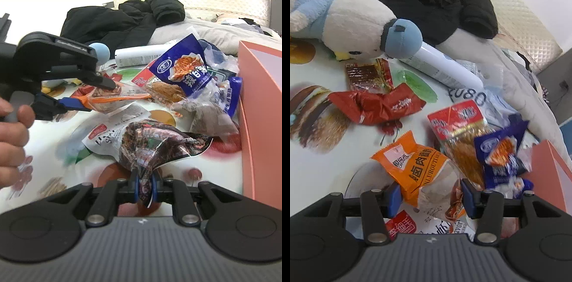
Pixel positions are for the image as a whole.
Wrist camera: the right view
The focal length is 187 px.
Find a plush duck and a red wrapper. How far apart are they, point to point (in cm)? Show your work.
Plush duck: at (333, 25), depth ≈ 18.7 cm
Red wrapper: at (377, 105), depth ≈ 23.0 cm
Offset in the image plane ≈ 12.3 cm
Depth offset = 23.0 - 18.7 = 4.3 cm
Distance = √(offset in the image plane² + depth offset²) = √(12.3² + 4.3²) = 13.0 cm
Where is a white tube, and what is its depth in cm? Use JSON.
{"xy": [445, 67], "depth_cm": 36.3}
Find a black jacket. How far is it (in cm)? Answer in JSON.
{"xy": [452, 11], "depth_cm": 47.8}
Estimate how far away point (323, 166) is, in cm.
16.7
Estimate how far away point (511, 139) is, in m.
0.29
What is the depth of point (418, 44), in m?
0.25
